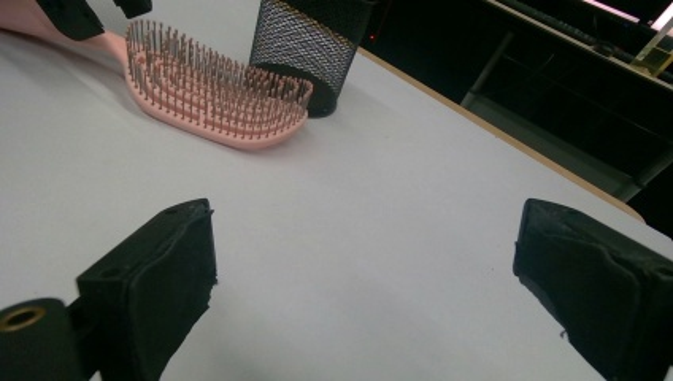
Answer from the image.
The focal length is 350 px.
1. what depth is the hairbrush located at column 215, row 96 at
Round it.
9 inches
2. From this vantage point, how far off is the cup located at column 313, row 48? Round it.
10 inches
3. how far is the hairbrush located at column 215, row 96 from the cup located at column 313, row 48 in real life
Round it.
3 inches
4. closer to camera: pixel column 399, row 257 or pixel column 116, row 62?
Pixel column 399, row 257
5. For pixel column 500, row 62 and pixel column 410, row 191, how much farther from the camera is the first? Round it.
49 inches
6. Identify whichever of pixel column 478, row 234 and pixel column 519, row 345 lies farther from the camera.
Pixel column 478, row 234
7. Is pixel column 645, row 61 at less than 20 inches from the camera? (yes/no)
No
